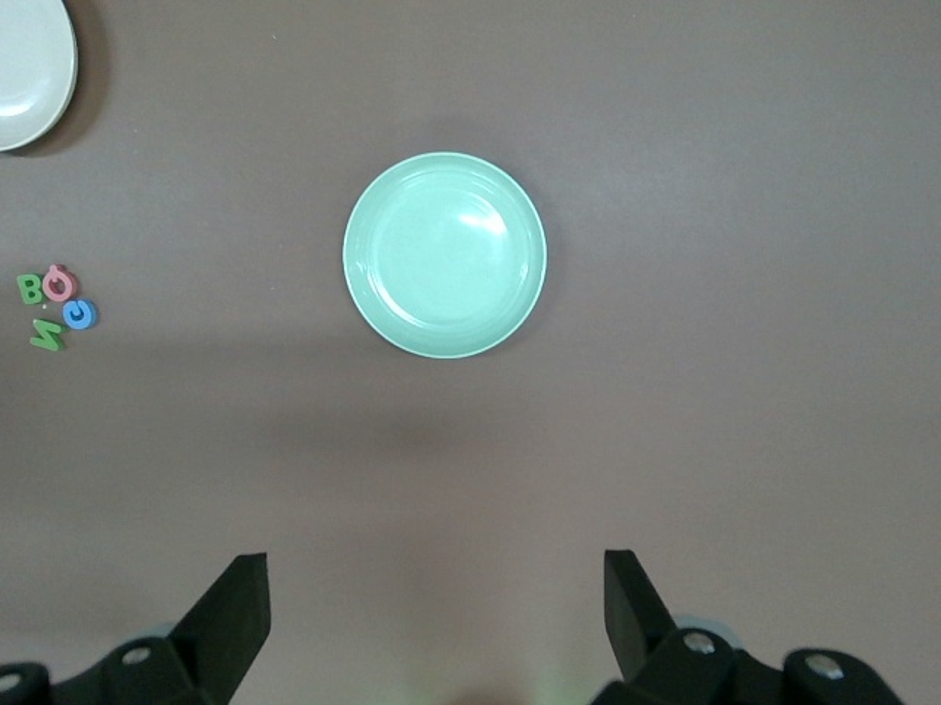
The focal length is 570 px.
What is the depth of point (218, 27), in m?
0.549
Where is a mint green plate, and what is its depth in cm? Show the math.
Location: (443, 254)
Edge pixels: (398, 163), (490, 347)
Apparent size = sqrt((490 - 398)^2 + (347 - 163)^2) = 206 px
True size: about 19.7 cm
Depth = focal length * true size / apparent size = 570 * 19.7 / 206 = 54.5 cm
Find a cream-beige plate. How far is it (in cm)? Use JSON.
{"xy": [31, 75], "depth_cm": 55.9}
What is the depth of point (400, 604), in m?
0.649
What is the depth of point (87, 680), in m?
0.103
